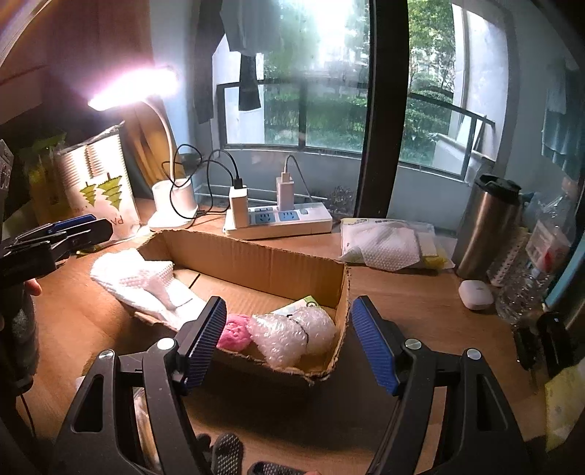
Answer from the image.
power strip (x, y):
(281,221)
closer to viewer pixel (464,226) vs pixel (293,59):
pixel (464,226)
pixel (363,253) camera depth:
31.7 cm
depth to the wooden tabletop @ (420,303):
26.0 cm
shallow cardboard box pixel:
(255,263)
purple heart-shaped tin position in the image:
purple heart-shaped tin not visible
